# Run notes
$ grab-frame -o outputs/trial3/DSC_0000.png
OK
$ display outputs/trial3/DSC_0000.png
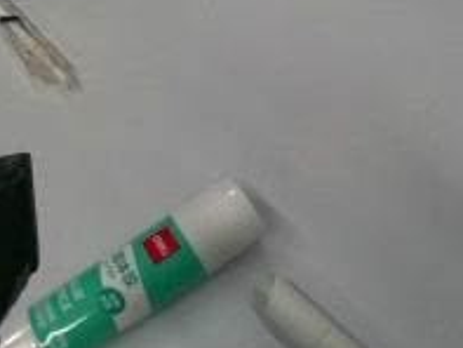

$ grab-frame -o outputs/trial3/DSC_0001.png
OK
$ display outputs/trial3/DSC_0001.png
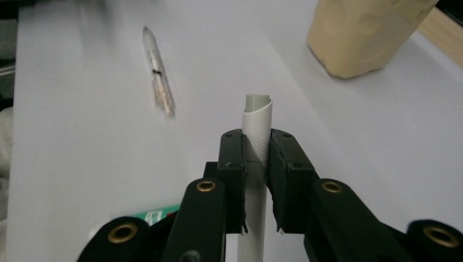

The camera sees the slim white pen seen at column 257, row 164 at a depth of 9.0 cm.
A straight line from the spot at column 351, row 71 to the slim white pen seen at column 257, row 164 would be 22.3 cm long.
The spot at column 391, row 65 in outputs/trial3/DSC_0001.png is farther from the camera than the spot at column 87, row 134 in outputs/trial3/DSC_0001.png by 4.1 cm.
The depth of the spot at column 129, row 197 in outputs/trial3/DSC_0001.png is 21.3 cm.
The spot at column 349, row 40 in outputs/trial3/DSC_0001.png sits 22.8 cm from the camera.
